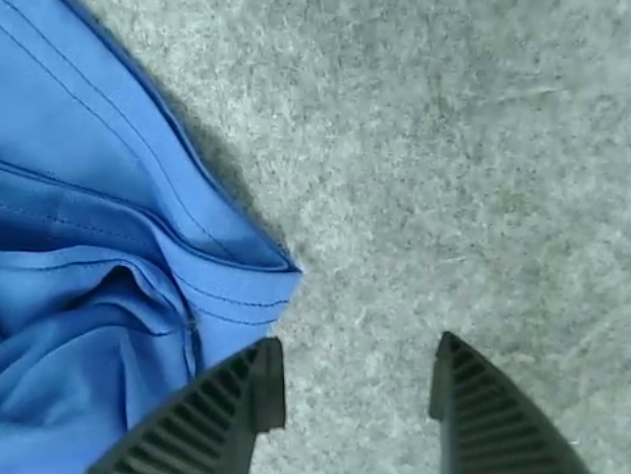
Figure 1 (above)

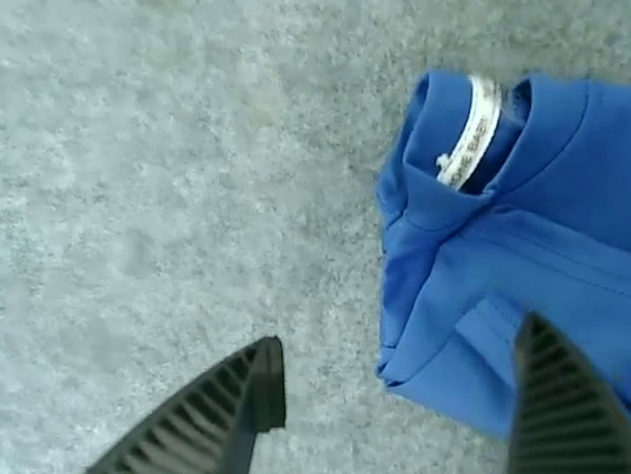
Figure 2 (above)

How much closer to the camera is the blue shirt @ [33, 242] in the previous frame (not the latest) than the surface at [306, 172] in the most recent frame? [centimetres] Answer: 4.1 centimeters
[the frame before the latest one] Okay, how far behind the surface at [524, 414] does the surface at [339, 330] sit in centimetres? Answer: 10.6 centimeters
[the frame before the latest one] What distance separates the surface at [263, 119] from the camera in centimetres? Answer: 18.6 centimeters
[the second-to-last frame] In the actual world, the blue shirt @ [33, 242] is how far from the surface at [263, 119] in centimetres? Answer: 8.2 centimeters
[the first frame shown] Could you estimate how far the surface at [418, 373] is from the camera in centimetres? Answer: 21.2 centimeters
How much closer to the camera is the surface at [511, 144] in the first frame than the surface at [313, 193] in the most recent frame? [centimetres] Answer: 4.0 centimeters
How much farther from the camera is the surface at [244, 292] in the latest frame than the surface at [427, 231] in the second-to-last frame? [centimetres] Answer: 3.8 centimeters
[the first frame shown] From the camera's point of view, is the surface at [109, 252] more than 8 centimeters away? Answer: Yep
